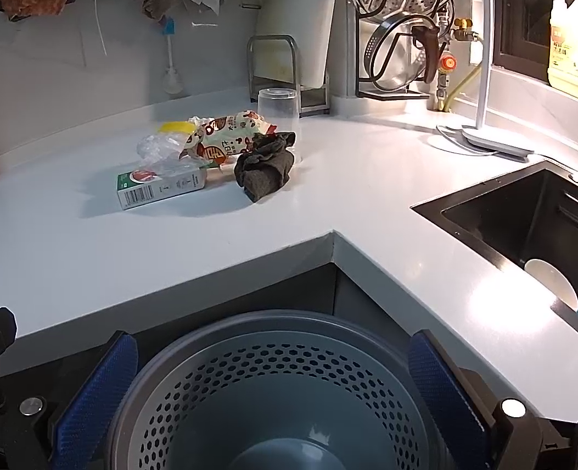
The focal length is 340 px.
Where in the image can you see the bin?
(271, 434)

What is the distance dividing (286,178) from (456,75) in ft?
1.969

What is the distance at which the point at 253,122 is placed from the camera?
0.339 meters

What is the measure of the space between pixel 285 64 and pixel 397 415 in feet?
2.080

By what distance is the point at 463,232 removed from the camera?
0.308m

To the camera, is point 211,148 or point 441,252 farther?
point 211,148

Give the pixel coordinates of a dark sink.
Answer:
[572,231]

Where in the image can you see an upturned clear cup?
[277, 110]

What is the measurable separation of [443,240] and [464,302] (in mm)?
81

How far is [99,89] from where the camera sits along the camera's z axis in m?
0.612

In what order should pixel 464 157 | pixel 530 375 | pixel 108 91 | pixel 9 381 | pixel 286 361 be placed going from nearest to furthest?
pixel 530 375, pixel 9 381, pixel 286 361, pixel 464 157, pixel 108 91

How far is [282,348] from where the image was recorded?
32.6 cm

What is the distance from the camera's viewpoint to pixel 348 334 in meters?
0.293

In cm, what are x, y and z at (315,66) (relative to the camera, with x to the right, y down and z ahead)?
(5.1, -30.5, 56.0)

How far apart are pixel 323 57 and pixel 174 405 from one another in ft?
1.906

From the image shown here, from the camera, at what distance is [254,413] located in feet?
1.231

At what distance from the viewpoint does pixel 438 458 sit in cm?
19.2

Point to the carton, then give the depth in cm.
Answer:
(162, 188), 36.2 cm

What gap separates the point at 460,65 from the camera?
660 millimetres

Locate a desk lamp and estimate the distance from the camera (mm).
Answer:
(490,38), 445 mm

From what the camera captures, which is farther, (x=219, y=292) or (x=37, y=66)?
(x=37, y=66)

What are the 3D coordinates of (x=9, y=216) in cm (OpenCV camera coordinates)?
(-40.6, -3.2, 36.8)
